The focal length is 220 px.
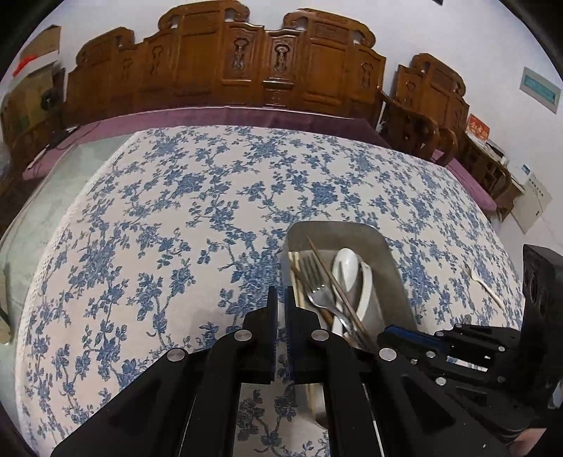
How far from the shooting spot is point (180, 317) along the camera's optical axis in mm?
200

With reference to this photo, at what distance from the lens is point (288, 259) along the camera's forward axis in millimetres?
252

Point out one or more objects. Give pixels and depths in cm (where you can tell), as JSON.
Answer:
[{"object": "pale plastic fork", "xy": [478, 279]}, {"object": "white spoon", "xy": [346, 266], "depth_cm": 25.2}, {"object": "tray", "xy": [393, 266], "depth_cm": 22.5}]

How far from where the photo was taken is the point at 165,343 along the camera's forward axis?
179 mm

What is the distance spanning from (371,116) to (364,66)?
1.045ft

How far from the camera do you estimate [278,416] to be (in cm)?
15.1

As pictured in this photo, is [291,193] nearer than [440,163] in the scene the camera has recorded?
Yes

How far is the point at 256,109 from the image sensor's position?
938mm

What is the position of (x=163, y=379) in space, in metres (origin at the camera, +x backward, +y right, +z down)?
(-0.052, -0.038, 0.046)

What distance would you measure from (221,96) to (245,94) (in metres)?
0.129

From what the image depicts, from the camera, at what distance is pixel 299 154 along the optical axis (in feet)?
1.462

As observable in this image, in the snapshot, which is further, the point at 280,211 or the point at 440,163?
the point at 440,163

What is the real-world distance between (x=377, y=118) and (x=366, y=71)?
0.986ft

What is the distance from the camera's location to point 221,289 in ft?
0.752

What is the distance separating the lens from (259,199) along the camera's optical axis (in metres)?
0.332

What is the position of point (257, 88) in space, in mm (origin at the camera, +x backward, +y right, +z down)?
(-935, -123, -795)

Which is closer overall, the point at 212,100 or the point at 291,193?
the point at 291,193

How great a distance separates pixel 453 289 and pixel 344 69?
46.94 inches
